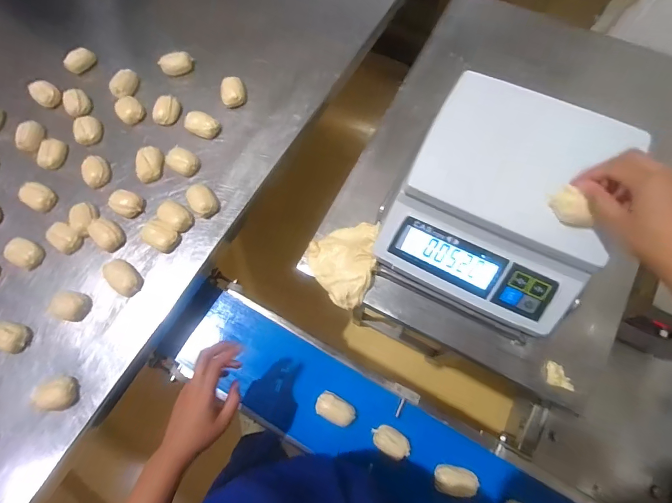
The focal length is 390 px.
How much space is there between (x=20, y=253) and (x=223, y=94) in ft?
1.52

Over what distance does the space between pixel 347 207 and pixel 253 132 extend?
25.8 cm

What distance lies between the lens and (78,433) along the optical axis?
1.878 ft

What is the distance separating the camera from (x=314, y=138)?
56.63 inches

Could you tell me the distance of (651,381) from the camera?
2.426ft

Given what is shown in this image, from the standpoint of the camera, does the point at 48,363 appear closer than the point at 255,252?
Yes

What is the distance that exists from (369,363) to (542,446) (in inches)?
32.79

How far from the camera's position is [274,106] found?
0.73 meters

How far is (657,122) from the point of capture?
2.102ft

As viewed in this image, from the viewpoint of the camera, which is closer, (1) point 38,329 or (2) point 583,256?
(2) point 583,256

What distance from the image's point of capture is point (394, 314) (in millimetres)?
567

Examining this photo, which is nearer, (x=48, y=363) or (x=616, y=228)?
(x=616, y=228)

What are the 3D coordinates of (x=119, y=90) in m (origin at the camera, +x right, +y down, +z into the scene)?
(-0.434, -0.323, 0.757)

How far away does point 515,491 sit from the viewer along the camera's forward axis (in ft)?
2.09

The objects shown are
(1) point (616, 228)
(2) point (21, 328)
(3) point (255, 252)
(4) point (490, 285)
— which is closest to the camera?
(1) point (616, 228)

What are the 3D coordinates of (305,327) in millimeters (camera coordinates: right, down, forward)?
(-123, 299, 1527)

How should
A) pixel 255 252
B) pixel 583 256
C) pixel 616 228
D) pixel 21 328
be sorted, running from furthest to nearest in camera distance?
pixel 255 252
pixel 21 328
pixel 583 256
pixel 616 228

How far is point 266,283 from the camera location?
1501mm

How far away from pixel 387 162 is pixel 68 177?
0.60 metres

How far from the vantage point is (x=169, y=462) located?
0.46m

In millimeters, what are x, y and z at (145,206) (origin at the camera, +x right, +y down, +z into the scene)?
(-347, -81, 689)

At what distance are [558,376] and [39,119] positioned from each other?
101.5cm

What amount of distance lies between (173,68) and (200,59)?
56 mm
